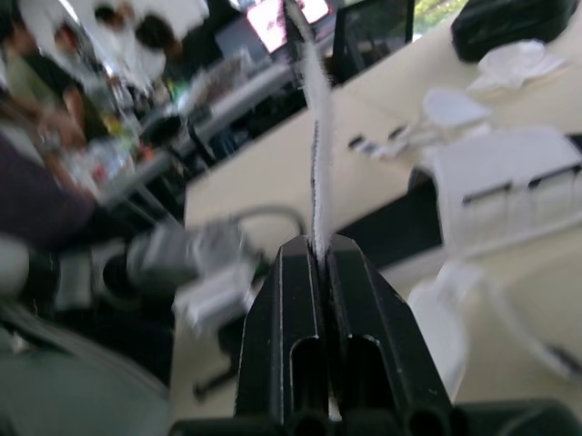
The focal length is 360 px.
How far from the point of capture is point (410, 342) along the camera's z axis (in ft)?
0.20

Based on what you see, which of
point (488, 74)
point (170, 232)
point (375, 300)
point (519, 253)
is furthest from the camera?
point (488, 74)

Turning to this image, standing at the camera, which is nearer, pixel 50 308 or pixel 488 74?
pixel 50 308

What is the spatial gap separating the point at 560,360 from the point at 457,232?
0.10m

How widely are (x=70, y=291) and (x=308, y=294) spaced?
0.35m

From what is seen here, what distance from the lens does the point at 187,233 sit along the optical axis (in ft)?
1.10

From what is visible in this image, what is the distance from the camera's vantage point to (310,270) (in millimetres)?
74

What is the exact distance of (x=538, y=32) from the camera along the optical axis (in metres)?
0.46

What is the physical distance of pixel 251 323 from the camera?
0.218ft

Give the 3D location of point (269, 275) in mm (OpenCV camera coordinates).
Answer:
(-5, 11, 76)

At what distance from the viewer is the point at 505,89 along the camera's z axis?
0.44m

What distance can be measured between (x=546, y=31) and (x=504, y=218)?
0.37 metres

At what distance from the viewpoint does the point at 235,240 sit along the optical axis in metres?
0.30

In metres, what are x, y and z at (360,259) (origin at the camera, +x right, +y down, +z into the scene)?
(0.015, 0.008, 0.076)

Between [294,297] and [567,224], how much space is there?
0.28m

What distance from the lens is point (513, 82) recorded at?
435 millimetres

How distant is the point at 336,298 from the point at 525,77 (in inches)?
19.42

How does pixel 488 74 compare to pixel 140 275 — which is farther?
pixel 488 74

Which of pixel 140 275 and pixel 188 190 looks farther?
pixel 188 190

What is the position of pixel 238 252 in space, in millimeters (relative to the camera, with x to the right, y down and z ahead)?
(-43, 24, 286)

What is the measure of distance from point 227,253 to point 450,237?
17.2 cm

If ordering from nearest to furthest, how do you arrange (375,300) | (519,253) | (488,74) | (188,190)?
(375,300) < (519,253) < (488,74) < (188,190)

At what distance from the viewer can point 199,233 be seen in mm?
324
